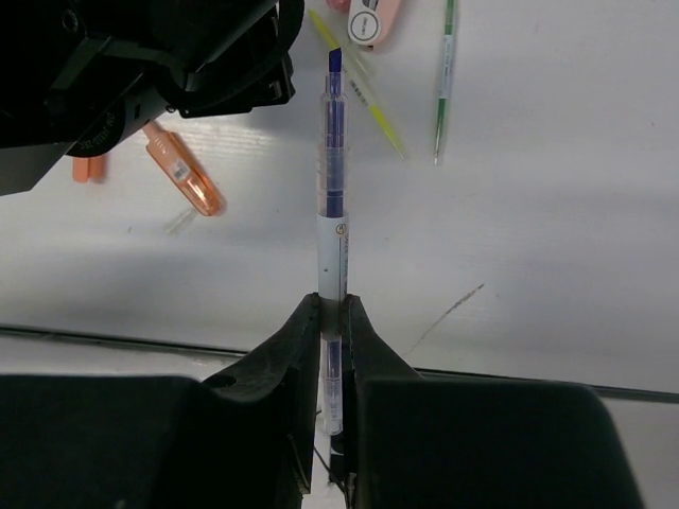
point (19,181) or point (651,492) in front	Point (19,181).
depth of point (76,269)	405 millimeters.
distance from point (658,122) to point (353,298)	332 millimeters.
